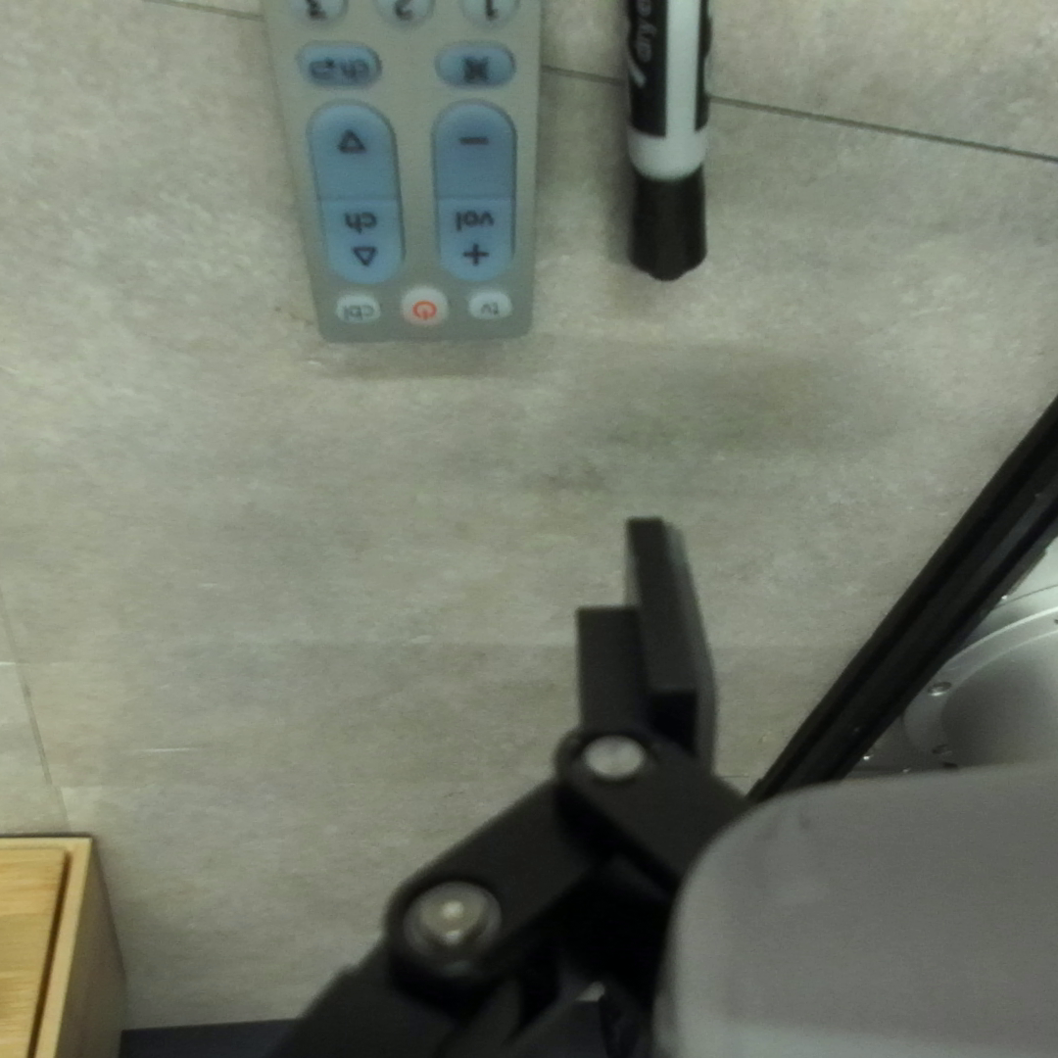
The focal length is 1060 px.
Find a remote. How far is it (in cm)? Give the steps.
Position in the image: (407, 74)
Edge pixels: (292, 170), (535, 170)
Size in the image = 535 - 292 = 243 px
True size ≈ 4.6 cm
Distance = focal length · true size / size in the image = 1060 · 4.6 / 243 = 20.1 cm
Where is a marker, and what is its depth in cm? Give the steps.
Position in the image: (654, 74)
Edge pixels: (628, 140), (705, 139)
Size in the image = √((705 - 628)² + (140 - 139)²) = 77 px
True size ≈ 1.5 cm
Distance = focal length · true size / size in the image = 1060 · 1.5 / 77 = 20.6 cm
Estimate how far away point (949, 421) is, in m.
0.307
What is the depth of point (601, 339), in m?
0.268
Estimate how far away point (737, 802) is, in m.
0.099
